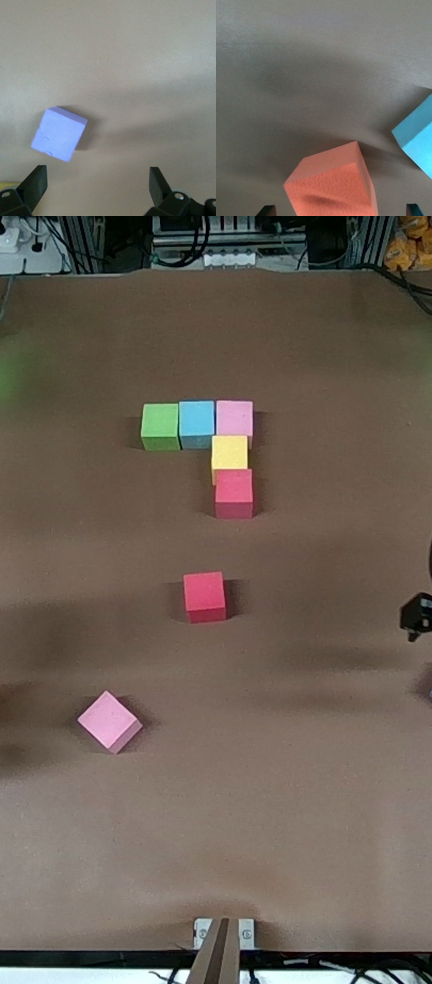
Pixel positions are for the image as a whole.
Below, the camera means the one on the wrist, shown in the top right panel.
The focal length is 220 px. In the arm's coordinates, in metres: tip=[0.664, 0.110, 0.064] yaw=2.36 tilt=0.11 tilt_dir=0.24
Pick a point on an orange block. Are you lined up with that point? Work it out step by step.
Orange block: pixel (333, 198)
Where the gripper would land: (342, 203)
Error right in the picture ≈ -0.007 m
Error up in the picture ≈ 0.003 m
Picture right, in the arm's axes = (cos(yaw), sin(yaw)) = (cos(2.36), sin(2.36)) = (-0.710, 0.704)
Picture up, in the arm's axes = (-sin(yaw), cos(yaw)) = (-0.704, -0.710)
Move = error right × picture right + error up × picture up = -0.007 × (-0.710, 0.704) + 0.003 × (-0.704, -0.710) = (0.003, -0.007) m
Goal = tip + move = (0.664, 0.110) + (0.003, -0.007) = (0.667, 0.103) m
Distance to move = √(0.003² + (-0.007)²) = 0.008 m
Lined up (within 0.02 m)? 0.008 < 0.02, so yes
